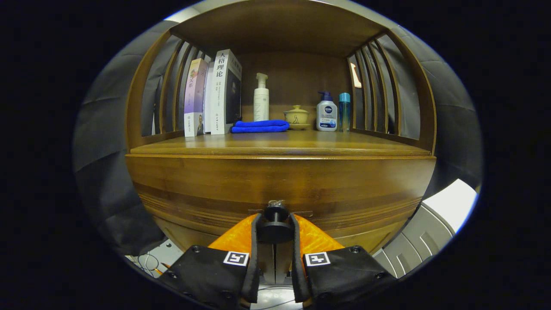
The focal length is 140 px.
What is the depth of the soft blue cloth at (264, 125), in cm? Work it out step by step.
True size ≈ 13.4 cm
Opposite edges: (232, 127), (289, 125)
Size in the image = sqrt((289 - 232)^2 + (127 - 125)^2) = 57 px
Depth = focal length * true size / size in the image = 140 * 13.4 / 57 = 32.9 cm
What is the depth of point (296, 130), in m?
0.391
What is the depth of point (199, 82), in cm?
24.9
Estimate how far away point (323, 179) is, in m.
0.140
